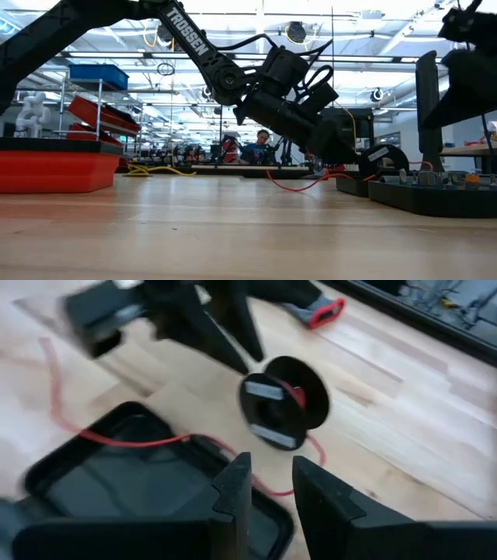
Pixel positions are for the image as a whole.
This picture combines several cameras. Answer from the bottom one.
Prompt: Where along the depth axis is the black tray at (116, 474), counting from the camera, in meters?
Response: 0.178 m

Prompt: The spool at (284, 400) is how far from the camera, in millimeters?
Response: 172 mm

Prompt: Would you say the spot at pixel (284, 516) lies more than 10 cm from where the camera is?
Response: yes

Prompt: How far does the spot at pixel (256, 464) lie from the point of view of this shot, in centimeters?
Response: 20.5 cm

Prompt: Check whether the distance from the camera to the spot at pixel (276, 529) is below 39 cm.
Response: yes

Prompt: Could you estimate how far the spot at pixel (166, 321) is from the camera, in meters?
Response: 0.176 m

